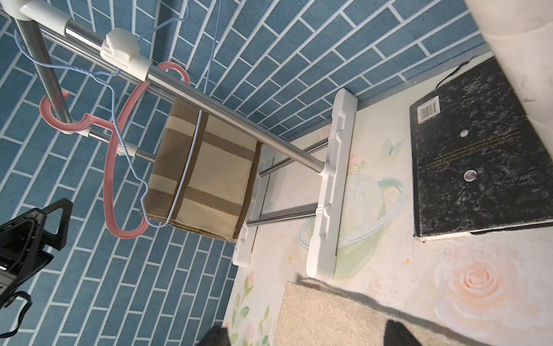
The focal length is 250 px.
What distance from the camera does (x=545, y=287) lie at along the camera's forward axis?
0.669 ft

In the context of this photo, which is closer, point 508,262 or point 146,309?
point 508,262

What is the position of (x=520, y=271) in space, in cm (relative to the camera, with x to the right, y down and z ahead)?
(25.1, 9.4, 22.3)

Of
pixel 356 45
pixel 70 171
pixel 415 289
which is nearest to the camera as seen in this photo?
pixel 415 289

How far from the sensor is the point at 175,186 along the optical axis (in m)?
0.620

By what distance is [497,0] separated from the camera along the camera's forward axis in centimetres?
9.3

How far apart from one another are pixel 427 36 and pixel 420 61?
0.047m

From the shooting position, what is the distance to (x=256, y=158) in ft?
2.289

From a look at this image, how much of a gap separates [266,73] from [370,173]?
32.5 cm

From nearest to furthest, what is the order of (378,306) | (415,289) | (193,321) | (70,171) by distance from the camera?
(415,289) → (378,306) → (70,171) → (193,321)

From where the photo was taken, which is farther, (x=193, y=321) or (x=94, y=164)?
(x=193, y=321)

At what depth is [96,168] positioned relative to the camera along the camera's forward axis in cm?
71.1

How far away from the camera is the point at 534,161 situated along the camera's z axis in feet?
0.767

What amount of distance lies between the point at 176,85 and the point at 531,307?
48.0 centimetres

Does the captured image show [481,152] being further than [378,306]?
No

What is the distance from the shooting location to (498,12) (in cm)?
9.6

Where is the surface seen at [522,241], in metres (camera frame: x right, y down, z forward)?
(0.259, 0.067, 0.231)

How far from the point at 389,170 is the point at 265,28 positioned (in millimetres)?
335

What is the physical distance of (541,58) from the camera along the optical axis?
0.335ft

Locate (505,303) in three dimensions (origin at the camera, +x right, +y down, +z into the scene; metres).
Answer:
(0.236, 0.125, 0.224)

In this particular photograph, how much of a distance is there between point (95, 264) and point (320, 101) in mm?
704

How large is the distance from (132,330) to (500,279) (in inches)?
33.10

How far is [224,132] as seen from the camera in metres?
0.661
